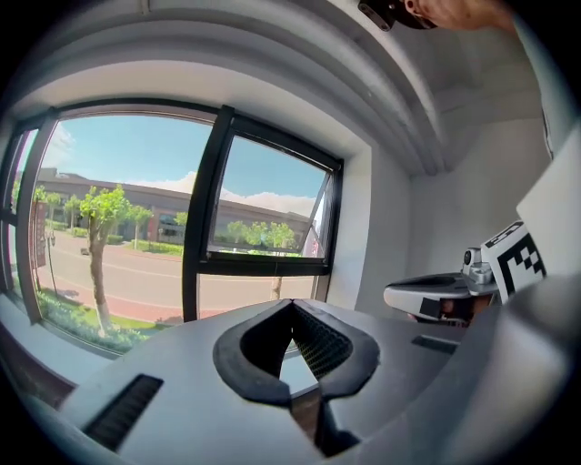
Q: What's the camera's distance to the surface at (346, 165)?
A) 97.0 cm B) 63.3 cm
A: A)
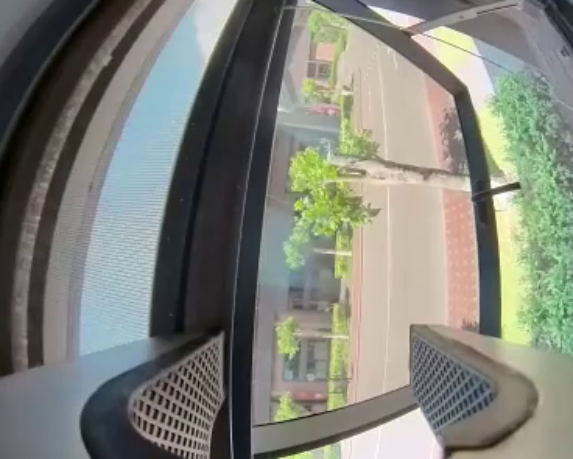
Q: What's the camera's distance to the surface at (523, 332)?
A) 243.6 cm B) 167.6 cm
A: A)
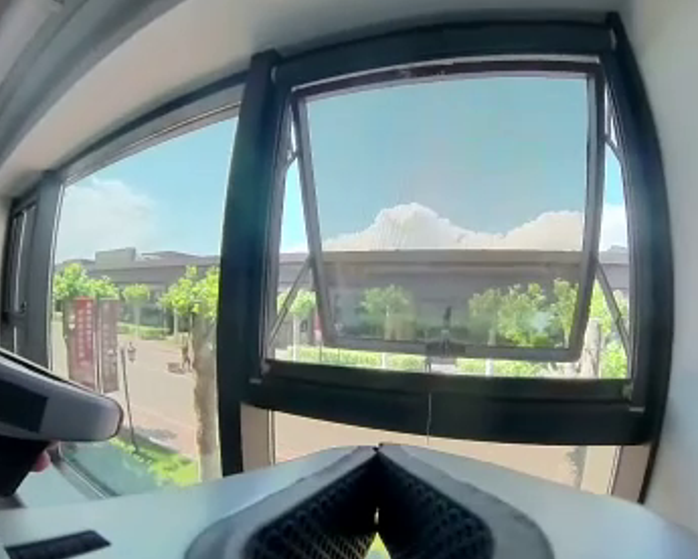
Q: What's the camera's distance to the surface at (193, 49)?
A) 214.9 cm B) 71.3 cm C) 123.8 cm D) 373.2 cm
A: B)
